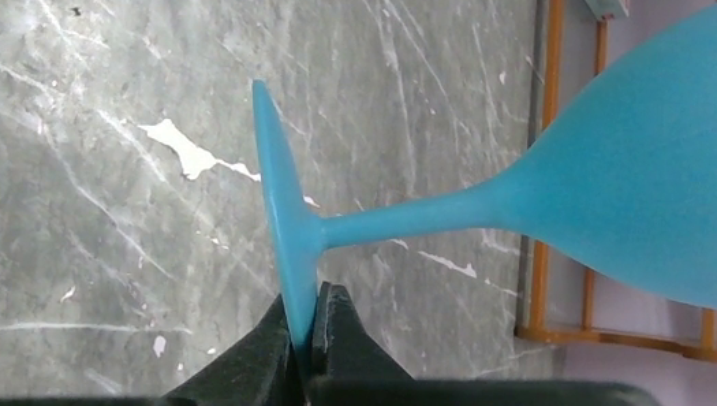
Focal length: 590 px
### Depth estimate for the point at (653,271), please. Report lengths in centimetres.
I'd estimate 13.2cm.

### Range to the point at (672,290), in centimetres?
13.5cm or so.

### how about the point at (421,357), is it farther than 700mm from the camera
No

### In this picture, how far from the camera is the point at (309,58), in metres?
Maybe 0.319m.

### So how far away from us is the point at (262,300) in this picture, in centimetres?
Looks like 29.0cm.

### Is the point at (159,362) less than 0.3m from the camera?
Yes

